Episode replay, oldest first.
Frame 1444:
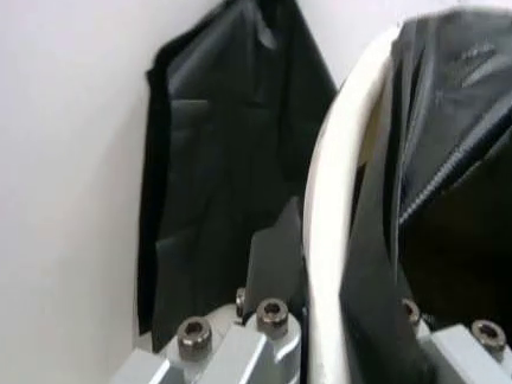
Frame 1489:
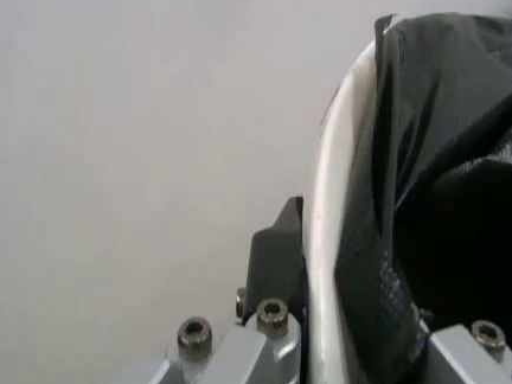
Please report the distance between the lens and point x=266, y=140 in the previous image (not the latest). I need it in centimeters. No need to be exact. approx. 52 cm
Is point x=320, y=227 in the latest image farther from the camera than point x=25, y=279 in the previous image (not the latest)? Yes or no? no
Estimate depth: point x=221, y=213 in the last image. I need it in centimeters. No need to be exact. approx. 43 cm
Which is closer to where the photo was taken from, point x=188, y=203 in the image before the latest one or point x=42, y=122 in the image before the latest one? point x=42, y=122 in the image before the latest one
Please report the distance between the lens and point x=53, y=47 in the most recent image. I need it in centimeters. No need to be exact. approx. 37 cm
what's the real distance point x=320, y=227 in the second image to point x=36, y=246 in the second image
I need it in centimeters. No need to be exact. approx. 39 cm
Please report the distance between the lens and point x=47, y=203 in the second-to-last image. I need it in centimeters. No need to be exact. approx. 41 cm
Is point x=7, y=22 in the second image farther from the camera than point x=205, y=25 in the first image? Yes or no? no
